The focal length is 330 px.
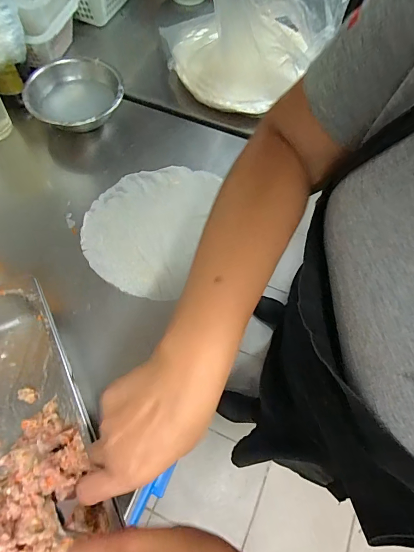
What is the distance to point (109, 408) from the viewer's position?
23.9 centimetres

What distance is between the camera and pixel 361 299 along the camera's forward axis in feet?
0.744

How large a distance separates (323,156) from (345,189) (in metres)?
0.039

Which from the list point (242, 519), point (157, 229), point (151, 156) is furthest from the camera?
point (242, 519)

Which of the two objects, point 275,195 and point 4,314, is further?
point 4,314

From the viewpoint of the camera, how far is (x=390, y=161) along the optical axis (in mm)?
214

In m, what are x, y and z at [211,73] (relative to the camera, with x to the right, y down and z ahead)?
(0.004, -0.334, 0.565)

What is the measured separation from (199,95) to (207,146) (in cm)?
11.1

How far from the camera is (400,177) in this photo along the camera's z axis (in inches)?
8.11

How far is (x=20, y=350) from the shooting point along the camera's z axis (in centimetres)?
40.4

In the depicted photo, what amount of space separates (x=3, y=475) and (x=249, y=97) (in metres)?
0.630

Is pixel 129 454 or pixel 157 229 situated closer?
pixel 129 454

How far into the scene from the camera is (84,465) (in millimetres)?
325

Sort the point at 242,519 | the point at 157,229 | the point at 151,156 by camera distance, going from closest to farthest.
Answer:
the point at 157,229, the point at 151,156, the point at 242,519

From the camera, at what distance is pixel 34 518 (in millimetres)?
305

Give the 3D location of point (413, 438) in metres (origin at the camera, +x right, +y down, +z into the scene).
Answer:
(0.114, 0.091, 0.184)

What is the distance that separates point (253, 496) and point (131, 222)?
1.067 meters

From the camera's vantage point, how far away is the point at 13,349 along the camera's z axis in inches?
15.83

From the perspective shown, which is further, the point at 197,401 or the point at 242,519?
the point at 242,519

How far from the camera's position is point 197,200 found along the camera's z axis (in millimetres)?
503

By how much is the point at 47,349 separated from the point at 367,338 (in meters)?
0.367

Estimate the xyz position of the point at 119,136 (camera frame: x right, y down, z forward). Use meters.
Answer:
(-0.149, -0.232, 0.560)
